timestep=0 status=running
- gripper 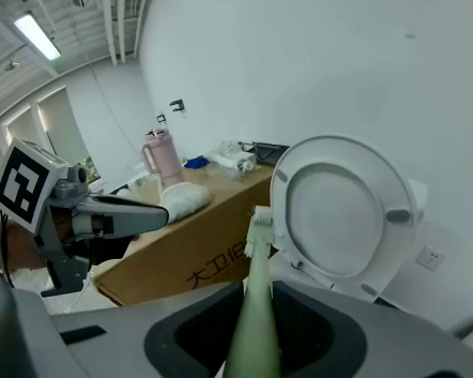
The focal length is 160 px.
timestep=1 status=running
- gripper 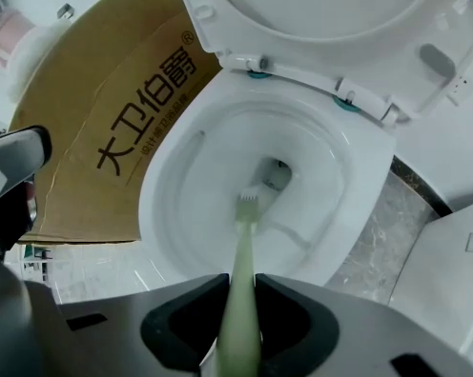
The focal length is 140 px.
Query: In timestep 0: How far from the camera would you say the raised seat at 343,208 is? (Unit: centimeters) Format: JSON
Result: {"answer_cm": 28.9}
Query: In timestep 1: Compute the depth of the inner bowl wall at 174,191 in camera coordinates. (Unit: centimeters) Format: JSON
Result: {"answer_cm": 29.1}
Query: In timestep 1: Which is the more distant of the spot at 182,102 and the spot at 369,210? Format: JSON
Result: {"answer": "spot at 182,102"}
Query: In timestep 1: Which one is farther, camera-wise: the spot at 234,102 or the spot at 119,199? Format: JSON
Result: {"answer": "spot at 119,199"}
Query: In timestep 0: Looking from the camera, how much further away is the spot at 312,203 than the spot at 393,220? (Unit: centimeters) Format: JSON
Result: {"answer_cm": 16.9}
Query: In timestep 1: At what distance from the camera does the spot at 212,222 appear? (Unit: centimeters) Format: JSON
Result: {"answer_cm": 32.2}
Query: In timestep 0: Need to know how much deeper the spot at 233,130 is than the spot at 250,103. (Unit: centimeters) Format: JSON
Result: {"answer_cm": 21.6}
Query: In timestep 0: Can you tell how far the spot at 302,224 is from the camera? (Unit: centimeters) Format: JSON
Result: {"answer_cm": 41.2}
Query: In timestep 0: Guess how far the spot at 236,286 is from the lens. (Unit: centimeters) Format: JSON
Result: {"answer_cm": 9.4}
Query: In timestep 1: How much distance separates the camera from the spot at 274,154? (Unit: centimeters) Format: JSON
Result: {"answer_cm": 37.3}
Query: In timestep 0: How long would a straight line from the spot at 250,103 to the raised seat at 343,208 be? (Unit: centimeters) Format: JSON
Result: {"answer_cm": 67.3}
